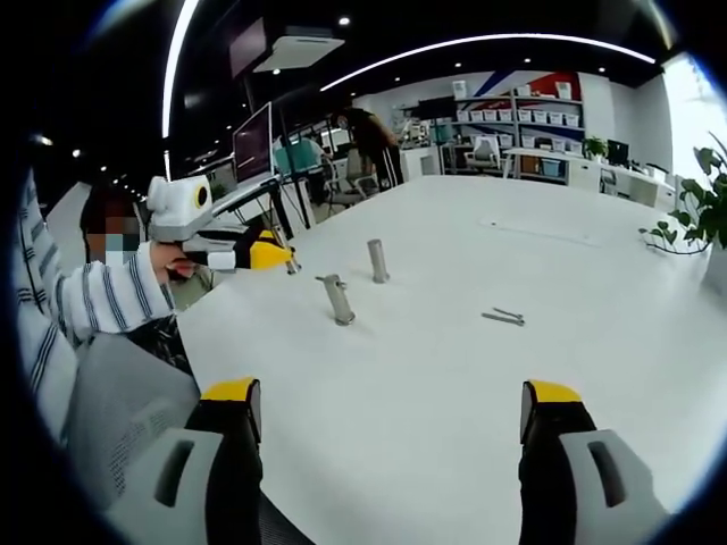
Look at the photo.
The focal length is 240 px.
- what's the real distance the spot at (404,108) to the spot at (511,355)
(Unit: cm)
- The direct distance between the spot at (404,108) and the spot at (511,355) works out to 633.1 cm.
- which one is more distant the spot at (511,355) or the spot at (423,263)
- Of the pair the spot at (511,355) and the spot at (423,263), the one farther out is the spot at (423,263).
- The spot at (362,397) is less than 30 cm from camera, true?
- Yes
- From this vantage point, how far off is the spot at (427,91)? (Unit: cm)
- The spot at (427,91) sits 445.8 cm from the camera.
